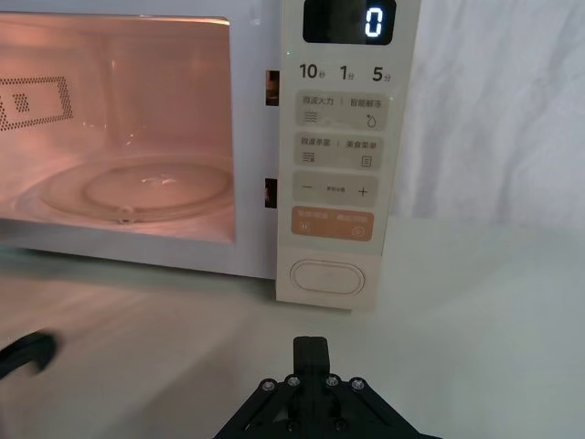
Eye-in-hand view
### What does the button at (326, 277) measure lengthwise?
0.058 m

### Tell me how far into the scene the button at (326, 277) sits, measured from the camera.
0.279 m

